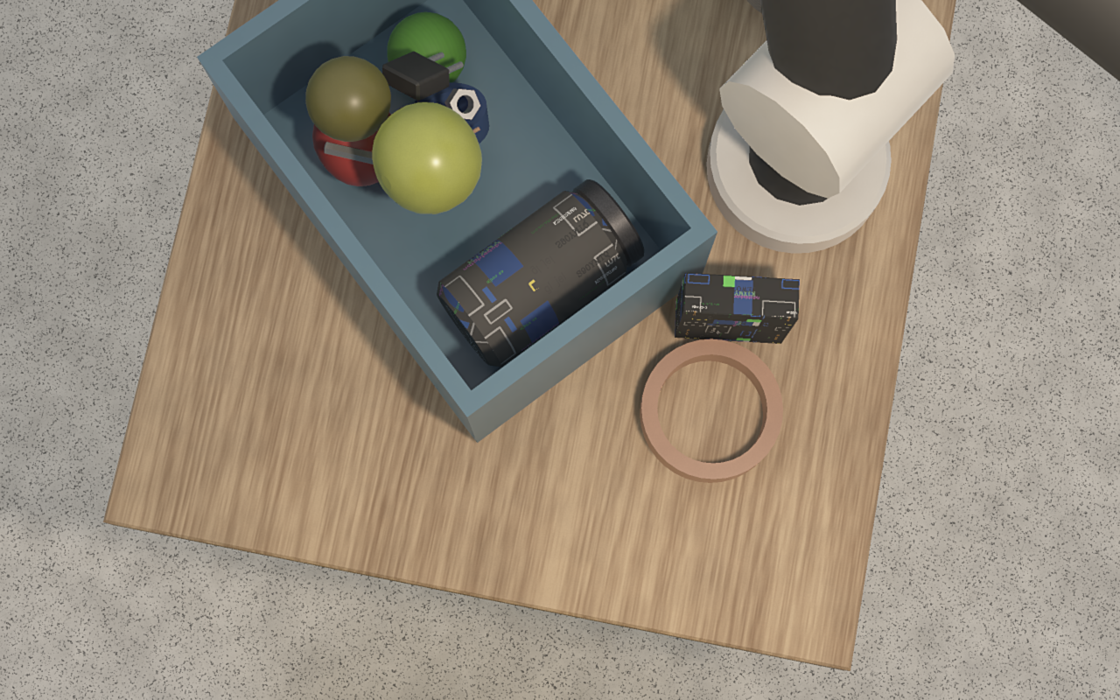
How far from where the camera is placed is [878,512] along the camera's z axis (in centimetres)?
193.0

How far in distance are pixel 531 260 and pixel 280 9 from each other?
0.770ft

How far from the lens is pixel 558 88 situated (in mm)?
1084

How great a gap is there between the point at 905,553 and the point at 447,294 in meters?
1.034

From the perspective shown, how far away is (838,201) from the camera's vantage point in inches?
43.49

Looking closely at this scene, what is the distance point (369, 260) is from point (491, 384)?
113mm

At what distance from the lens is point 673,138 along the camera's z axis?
45.29 inches

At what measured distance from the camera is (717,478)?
107.8 centimetres

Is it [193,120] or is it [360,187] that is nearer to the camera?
[360,187]

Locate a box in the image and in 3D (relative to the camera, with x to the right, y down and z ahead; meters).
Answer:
(736, 308), at (0.116, -0.027, 1.039)

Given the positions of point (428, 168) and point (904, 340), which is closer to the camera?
point (428, 168)

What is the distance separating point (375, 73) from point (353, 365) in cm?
21.0

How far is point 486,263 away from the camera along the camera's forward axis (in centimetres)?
106.1

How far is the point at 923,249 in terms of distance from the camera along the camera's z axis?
1.994 meters

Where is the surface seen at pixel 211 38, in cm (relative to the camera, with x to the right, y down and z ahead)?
(-45.4, -40.6, 205.0)

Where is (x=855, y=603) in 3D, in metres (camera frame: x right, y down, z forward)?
(0.203, 0.175, 1.086)

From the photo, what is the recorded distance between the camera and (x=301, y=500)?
3.608ft

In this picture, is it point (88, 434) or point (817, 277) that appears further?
point (88, 434)
